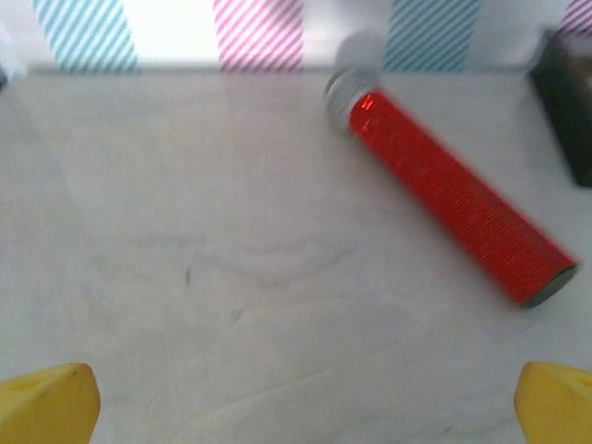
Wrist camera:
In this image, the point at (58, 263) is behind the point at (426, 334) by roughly 3.6 centimetres.
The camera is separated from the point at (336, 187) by 31.1 centimetres.
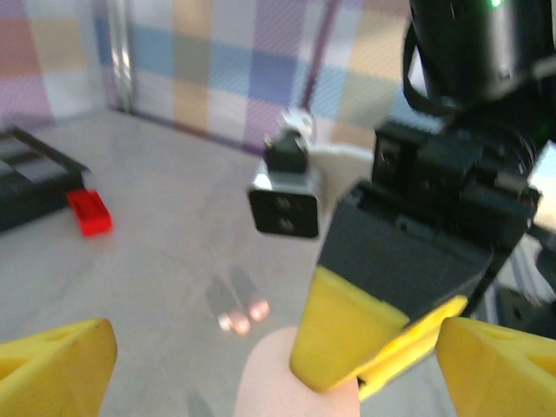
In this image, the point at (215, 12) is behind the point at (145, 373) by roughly 34.8 centimetres.
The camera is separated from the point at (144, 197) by 45.7 centimetres.
